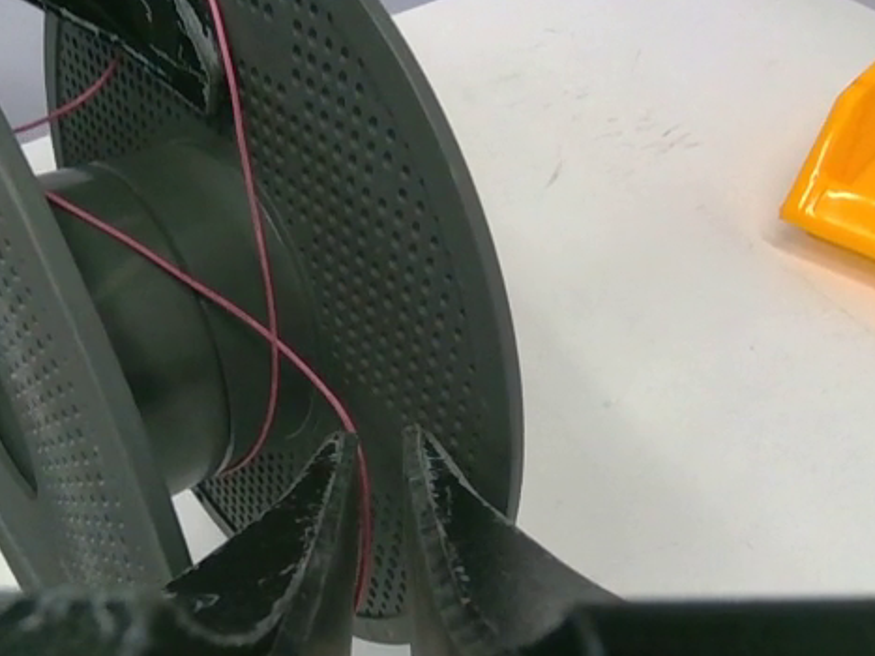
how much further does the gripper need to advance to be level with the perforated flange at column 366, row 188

Roughly 3.8 cm ahead of the tips.

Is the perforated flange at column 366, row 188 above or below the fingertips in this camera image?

In the camera image, the perforated flange at column 366, row 188 is above the fingertips.

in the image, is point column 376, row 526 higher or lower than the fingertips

In the image, point column 376, row 526 appears lower than the fingertips.

